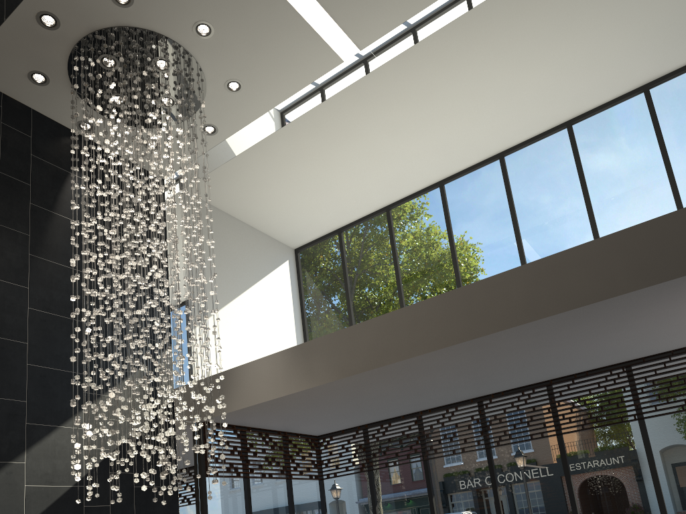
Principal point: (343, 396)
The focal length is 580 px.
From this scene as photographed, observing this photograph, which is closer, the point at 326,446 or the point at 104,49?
the point at 104,49

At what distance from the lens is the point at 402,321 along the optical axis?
212 inches

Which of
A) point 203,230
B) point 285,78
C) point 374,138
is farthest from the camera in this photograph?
point 203,230

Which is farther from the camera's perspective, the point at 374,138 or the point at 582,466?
the point at 374,138

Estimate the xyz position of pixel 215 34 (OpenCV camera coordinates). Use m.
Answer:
(-1.19, -3.36, 5.37)

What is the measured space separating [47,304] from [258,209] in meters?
3.57

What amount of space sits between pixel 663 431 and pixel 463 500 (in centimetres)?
239

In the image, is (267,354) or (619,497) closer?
(619,497)

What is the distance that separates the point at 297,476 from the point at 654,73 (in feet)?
21.4

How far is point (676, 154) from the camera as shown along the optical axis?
21.0ft

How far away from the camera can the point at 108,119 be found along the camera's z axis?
20.5 ft

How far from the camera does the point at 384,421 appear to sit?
26.3 ft

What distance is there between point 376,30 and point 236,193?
2.95m

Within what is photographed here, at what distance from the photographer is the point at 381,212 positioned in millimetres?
8561

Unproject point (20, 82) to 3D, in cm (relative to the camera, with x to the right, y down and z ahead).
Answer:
(-315, -306, 565)

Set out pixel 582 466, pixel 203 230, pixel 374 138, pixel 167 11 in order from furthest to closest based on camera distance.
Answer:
1. pixel 203 230
2. pixel 374 138
3. pixel 582 466
4. pixel 167 11

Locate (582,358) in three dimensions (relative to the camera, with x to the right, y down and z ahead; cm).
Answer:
(249, -39, 599)

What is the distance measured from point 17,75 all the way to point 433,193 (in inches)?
200

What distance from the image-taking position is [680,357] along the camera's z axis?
6099 millimetres

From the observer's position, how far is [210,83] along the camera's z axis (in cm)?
592

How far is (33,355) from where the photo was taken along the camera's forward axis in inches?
212

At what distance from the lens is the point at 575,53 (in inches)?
240

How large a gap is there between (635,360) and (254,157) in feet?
16.6
